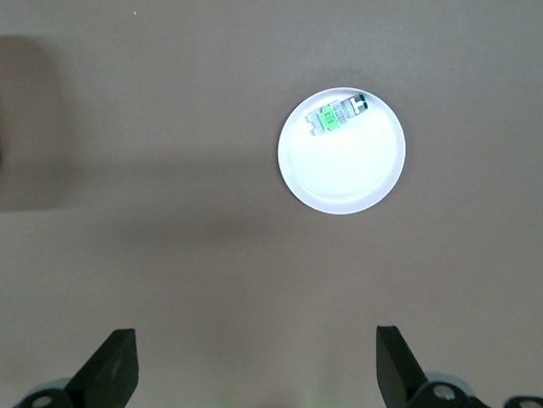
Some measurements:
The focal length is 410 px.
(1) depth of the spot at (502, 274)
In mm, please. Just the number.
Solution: 636
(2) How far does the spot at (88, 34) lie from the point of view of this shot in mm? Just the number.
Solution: 570
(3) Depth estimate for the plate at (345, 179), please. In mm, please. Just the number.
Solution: 606
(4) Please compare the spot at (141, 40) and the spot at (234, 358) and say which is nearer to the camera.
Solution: spot at (141, 40)
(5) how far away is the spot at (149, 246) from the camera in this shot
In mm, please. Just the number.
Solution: 647
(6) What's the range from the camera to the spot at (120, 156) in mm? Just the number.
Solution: 613
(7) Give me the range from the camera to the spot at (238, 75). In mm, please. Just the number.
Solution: 576
